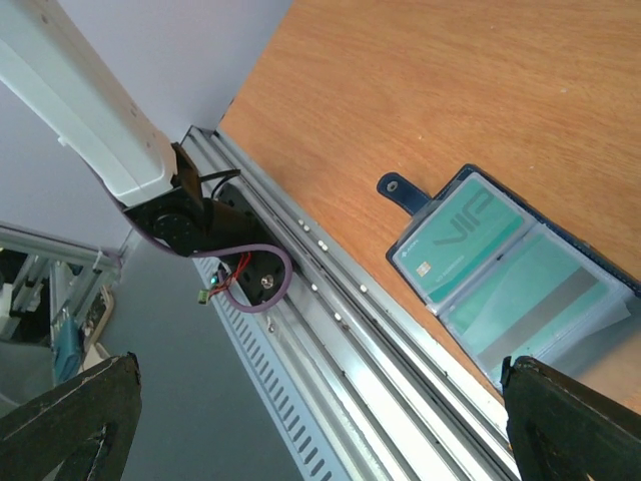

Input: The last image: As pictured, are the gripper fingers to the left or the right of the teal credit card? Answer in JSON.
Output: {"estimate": "left"}
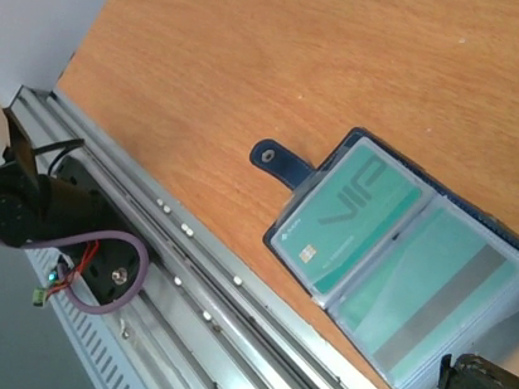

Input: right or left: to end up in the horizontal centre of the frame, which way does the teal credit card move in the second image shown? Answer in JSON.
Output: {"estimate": "left"}
